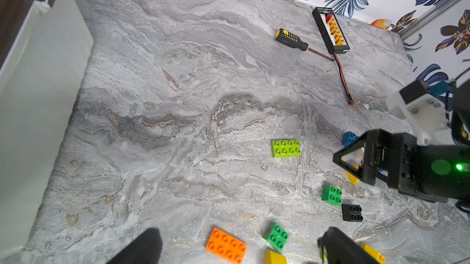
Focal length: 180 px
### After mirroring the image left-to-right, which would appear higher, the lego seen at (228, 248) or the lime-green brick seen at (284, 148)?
The lime-green brick.

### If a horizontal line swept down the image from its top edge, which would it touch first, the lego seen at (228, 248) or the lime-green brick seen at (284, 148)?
The lime-green brick.

